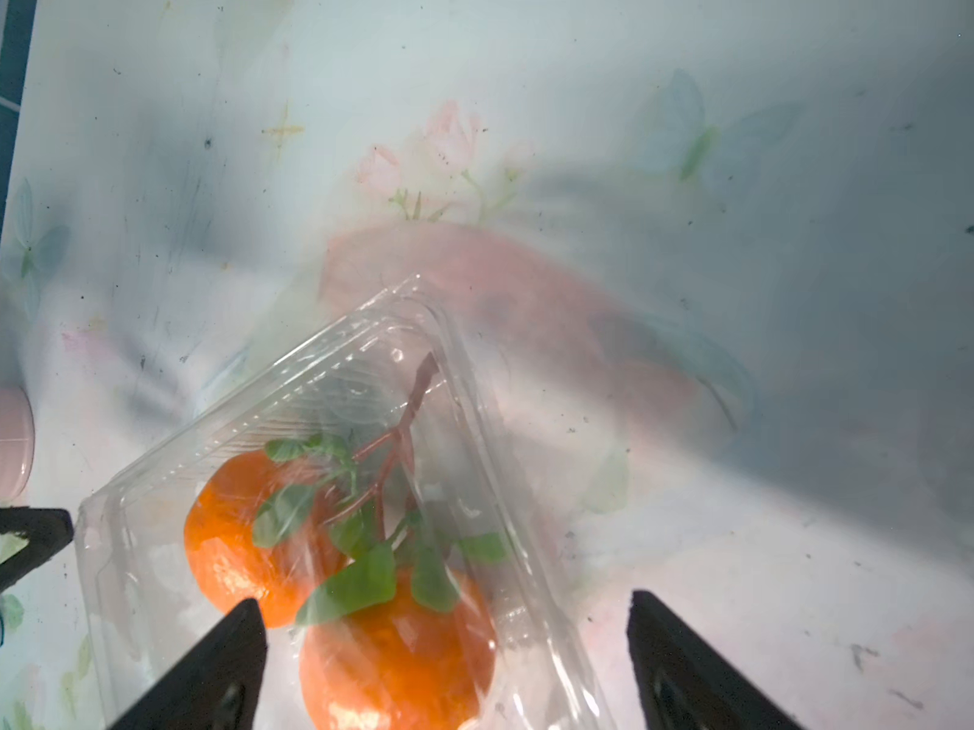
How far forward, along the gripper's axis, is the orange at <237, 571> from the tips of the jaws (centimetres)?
The fingertips would come level with the orange at <237, 571> after a forward move of 3.7 cm.
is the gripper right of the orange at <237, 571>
yep
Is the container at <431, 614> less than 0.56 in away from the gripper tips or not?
nope
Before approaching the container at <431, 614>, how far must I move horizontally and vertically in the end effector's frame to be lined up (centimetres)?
The in-plane displacement from the gripper axis to the container at <431, 614> amounts to 0.2 cm to the left and 2.9 cm down.
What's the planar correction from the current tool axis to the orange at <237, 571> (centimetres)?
The in-plane displacement from the gripper axis to the orange at <237, 571> amounts to 7.0 cm to the left and 3.2 cm down.
